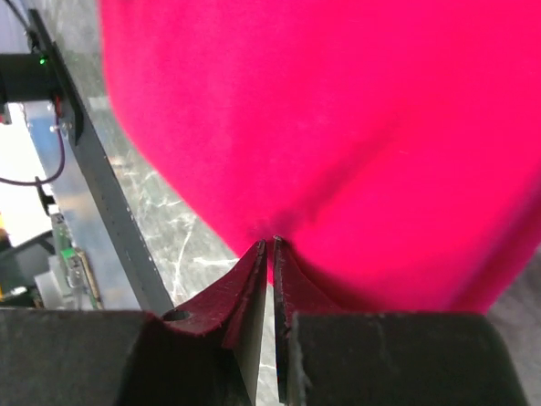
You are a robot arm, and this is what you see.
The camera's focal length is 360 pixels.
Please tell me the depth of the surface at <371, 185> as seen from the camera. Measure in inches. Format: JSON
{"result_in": 4.2}

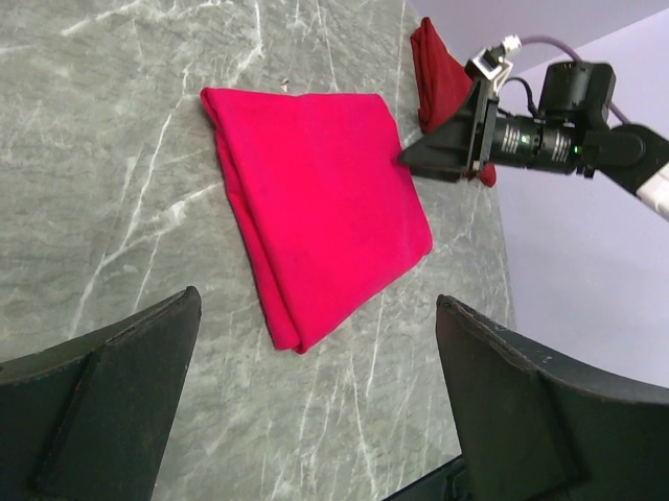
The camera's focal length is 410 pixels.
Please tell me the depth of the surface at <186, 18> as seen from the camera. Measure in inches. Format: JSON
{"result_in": 13.1}

